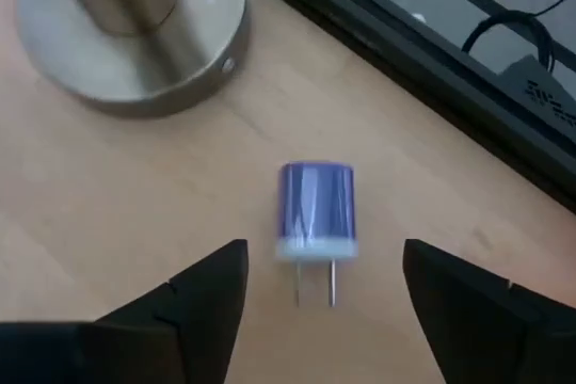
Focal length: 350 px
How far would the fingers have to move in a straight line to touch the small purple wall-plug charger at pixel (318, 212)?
About 1.8 centimetres
